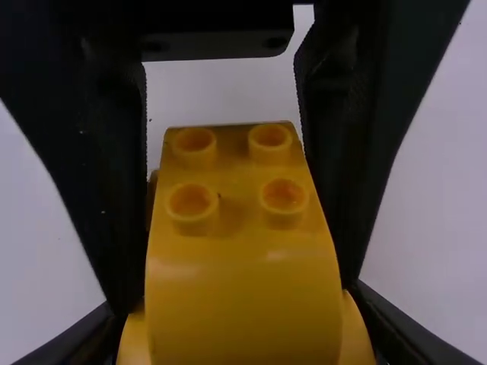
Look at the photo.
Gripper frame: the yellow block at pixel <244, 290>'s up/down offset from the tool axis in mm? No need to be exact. Roughly 34 millimetres up.
